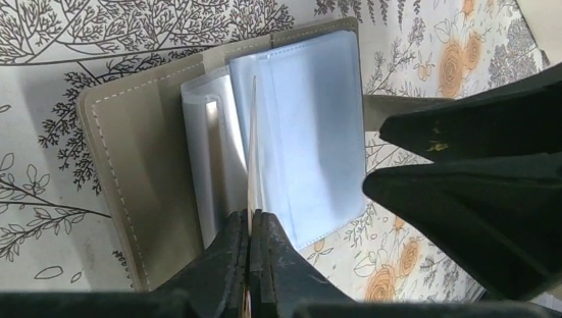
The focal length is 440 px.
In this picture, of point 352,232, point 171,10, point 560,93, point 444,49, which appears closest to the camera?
point 171,10

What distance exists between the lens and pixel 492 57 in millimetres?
392

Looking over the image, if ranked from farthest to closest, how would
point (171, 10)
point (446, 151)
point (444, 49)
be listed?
point (444, 49)
point (446, 151)
point (171, 10)

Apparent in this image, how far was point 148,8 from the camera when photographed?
150 millimetres

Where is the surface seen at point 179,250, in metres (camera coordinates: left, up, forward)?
(0.036, -0.032, 0.153)

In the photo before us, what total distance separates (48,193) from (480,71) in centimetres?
35.4

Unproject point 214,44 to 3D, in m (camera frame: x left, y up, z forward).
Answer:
(0.026, 0.045, 0.172)

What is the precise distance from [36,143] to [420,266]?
297mm

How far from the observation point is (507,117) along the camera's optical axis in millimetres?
203

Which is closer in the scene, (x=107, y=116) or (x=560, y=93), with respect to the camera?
(x=107, y=116)

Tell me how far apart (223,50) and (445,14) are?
0.208m

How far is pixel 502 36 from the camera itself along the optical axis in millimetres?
403

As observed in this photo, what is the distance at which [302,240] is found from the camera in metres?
0.205

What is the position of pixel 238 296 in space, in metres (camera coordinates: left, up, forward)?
(0.008, -0.025, 0.078)

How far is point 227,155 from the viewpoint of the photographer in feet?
0.504

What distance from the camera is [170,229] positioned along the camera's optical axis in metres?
0.150

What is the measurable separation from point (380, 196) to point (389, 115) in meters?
0.056

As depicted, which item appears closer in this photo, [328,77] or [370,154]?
[328,77]

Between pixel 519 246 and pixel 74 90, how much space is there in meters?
0.174

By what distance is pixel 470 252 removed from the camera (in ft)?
0.620

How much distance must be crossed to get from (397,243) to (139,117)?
227 millimetres

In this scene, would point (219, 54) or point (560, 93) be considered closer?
point (219, 54)

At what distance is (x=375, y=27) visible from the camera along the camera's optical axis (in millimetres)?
253
